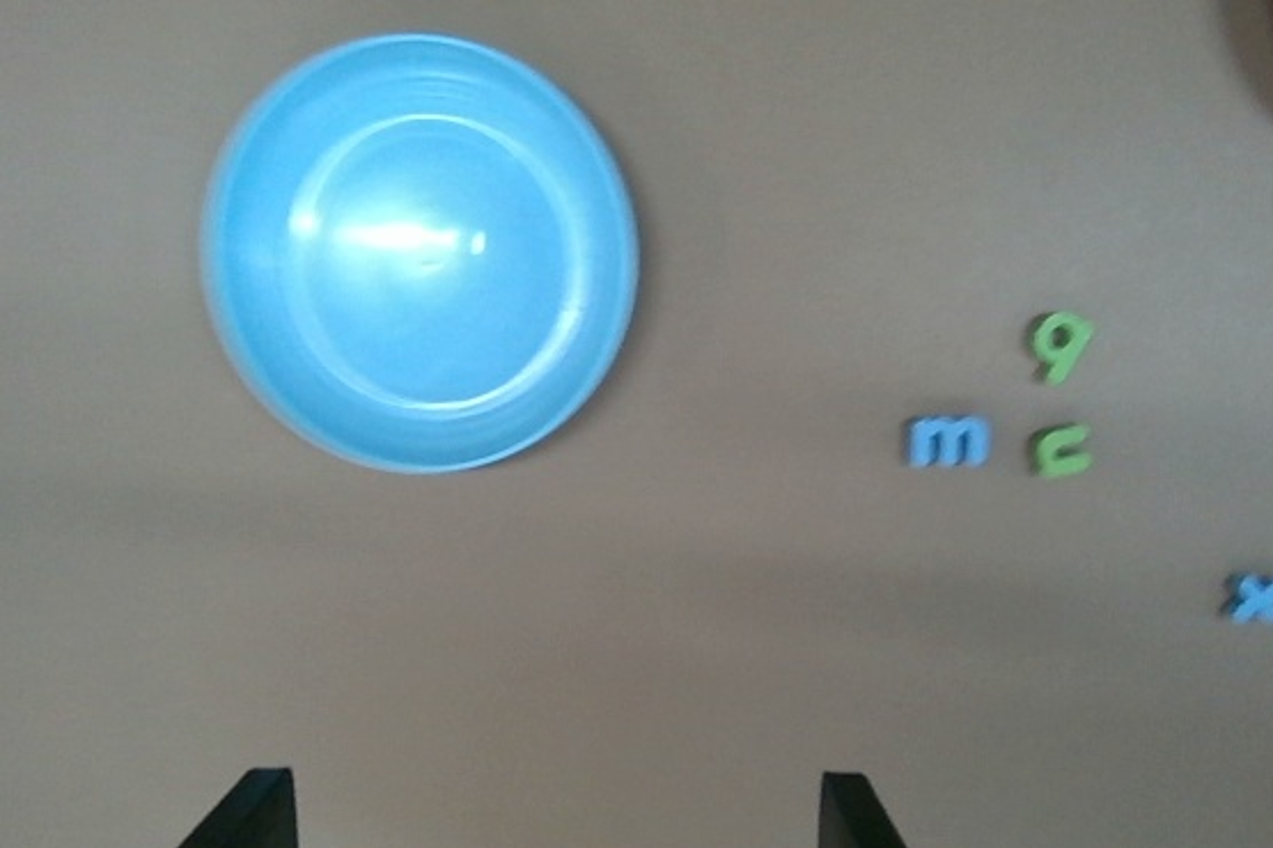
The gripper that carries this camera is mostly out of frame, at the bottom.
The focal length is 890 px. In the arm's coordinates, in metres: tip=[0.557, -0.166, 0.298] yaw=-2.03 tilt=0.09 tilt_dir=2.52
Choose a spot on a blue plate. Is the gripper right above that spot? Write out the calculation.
Blue plate: at (418, 230)
Where the gripper would land: (601, 506)
Error right in the picture ≈ -0.084 m
Error up in the picture ≈ 0.138 m
Picture right, in the arm's axes = (cos(yaw), sin(yaw)) = (cos(-2.03), sin(-2.03)) = (-0.443, -0.896)
Picture up, in the arm's axes = (-sin(yaw), cos(yaw)) = (0.896, -0.443)
Move = error right * picture right + error up * picture up = -0.084 * (-0.443, -0.896) + 0.138 * (0.896, -0.443) = (0.161, 0.014) m
Goal = tip + move = (0.557, -0.166) + (0.161, 0.014) = (0.718, -0.152) m
Length of the move = sqrt(0.161^2 + 0.014^2) = 0.162 m
Lined up (within 0.02 m)? 0.162 >= 0.02, so no
